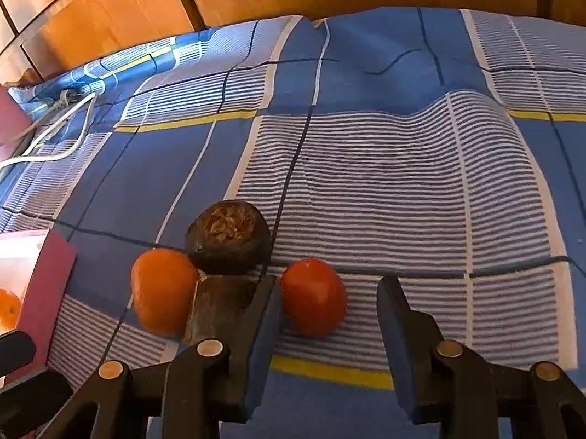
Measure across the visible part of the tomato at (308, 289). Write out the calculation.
Real size ≈ 2.9 cm
Edges: (293, 263), (333, 329)
Apparent size = √((333 - 293)² + (329 - 263)²) = 77 px
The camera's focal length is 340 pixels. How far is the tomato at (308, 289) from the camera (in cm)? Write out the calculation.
Depth = focal length × real size / apparent size = 340 × 2.9 / 77 = 12.8 cm
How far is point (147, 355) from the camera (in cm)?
13.6
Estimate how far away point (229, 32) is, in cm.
31.6
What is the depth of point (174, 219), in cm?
19.0
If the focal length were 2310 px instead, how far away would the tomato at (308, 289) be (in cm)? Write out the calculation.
Depth = focal length × real size / apparent size = 2310 × 2.9 / 77 = 87.0 cm
